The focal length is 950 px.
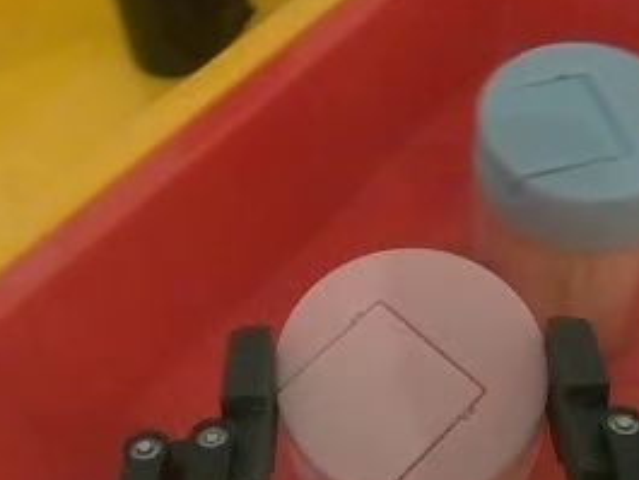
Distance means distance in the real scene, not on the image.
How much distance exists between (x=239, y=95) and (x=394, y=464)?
0.14 m

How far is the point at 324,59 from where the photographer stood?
11.19 inches

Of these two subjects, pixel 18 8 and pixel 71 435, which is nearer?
pixel 71 435

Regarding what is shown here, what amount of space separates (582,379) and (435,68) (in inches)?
7.58

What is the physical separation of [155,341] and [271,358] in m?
0.12

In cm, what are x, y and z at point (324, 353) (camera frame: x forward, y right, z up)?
(16.7, 0.1, -1.9)

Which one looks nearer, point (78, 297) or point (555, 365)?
point (555, 365)

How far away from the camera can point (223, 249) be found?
0.29 m

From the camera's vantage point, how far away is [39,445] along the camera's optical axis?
262 mm

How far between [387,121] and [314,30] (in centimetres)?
4.9

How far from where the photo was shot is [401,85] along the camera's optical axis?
320 mm

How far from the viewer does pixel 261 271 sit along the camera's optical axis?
30.7cm

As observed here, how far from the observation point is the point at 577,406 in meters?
0.16

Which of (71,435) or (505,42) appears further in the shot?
(505,42)

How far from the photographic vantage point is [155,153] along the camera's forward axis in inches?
10.39

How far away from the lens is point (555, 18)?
331 millimetres

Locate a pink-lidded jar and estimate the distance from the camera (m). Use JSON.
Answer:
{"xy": [408, 384], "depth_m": 0.163}

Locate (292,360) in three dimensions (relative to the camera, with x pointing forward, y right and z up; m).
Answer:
(0.167, -0.004, -0.021)

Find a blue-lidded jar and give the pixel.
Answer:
[587, 145]
